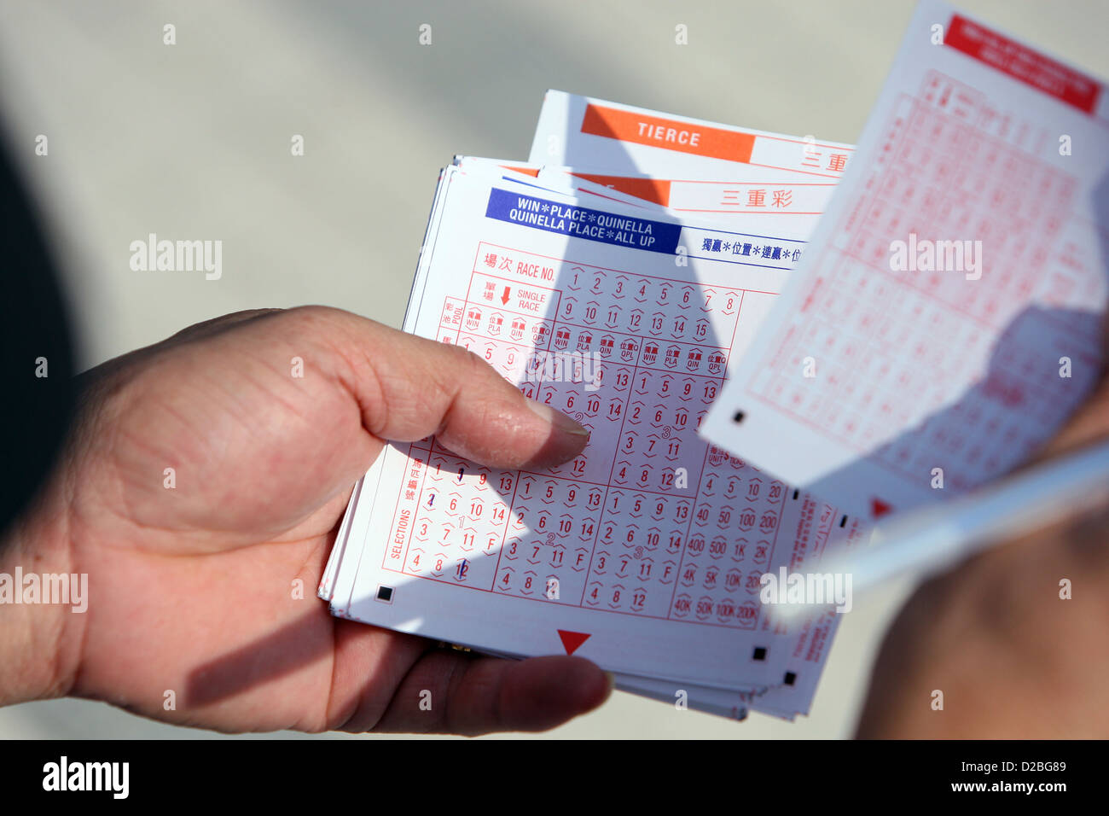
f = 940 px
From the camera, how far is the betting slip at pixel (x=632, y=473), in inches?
7.3
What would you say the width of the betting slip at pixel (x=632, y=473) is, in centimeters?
9.8
